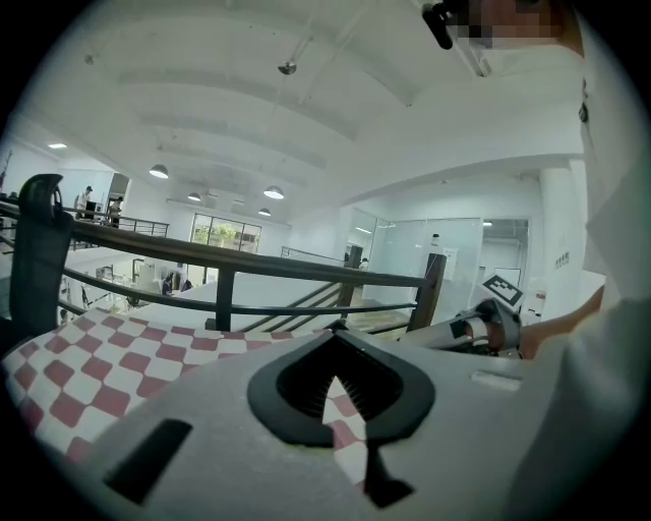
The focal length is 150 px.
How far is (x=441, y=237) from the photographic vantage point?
3.076m

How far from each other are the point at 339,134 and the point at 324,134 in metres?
0.330

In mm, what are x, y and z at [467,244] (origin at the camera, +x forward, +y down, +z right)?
(2579, -315, 2859)

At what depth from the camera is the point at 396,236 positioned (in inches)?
164.27

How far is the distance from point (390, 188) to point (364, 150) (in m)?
1.154

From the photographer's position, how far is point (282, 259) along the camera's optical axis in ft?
2.079

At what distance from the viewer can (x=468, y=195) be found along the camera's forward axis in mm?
2526

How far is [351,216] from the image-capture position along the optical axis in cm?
378.8

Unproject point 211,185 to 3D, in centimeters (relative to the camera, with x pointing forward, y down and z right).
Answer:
(467.0, -281.8, -450.9)

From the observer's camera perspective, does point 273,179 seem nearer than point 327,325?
No

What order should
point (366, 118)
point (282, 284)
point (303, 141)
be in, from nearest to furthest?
point (282, 284) < point (366, 118) < point (303, 141)

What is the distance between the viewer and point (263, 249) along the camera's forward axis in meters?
5.588

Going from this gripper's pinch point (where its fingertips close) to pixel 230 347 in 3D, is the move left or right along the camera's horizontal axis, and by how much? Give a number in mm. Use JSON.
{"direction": "left", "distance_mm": 328}

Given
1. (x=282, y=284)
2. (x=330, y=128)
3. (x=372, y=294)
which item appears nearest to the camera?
(x=282, y=284)

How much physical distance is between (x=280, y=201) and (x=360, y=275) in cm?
557.2

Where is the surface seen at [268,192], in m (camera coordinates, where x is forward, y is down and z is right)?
(3.582, -1.704, -1.571)

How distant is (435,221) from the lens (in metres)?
3.238

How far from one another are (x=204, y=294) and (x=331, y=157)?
166.88 inches

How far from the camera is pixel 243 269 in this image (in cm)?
56.0

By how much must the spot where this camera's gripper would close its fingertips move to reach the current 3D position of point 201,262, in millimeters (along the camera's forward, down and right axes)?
(370, -45, -486)

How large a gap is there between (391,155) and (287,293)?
8.539 feet

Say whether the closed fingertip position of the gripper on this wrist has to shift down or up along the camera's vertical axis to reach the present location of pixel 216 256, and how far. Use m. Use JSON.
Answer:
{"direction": "up", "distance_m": 0.064}

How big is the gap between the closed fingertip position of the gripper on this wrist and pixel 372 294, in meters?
4.621

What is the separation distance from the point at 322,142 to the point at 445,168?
119.91 inches

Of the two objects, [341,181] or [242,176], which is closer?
[341,181]

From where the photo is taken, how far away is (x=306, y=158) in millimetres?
3770

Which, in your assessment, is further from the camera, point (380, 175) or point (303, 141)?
point (303, 141)
